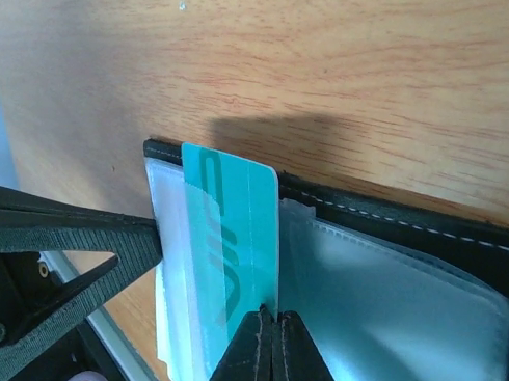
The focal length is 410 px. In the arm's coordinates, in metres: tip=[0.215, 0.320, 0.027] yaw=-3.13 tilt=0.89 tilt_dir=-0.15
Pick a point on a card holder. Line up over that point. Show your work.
Card holder: at (459, 238)
Where the gripper would land: (308, 313)
Offset right in the image ≈ 0.032 m
Offset up in the image ≈ 0.032 m
Image right, in the arm's axes = (cos(yaw), sin(yaw)) = (cos(-3.13), sin(-3.13)) = (-1.000, -0.012)
Image up, in the arm's axes = (-sin(yaw), cos(yaw)) = (0.012, -1.000)
Move = offset right × image right + offset up × image up = 0.032 × (-1.000, -0.012) + 0.032 × (0.012, -1.000) = (-0.032, -0.032) m
Goal = tip + move = (0.215, 0.320) + (-0.032, -0.032) = (0.183, 0.288) m
Length of the move = √((-0.032)² + (-0.032)²) = 0.045 m
Lined up already (within 0.02 m)? 0.045 ≥ 0.02, so no
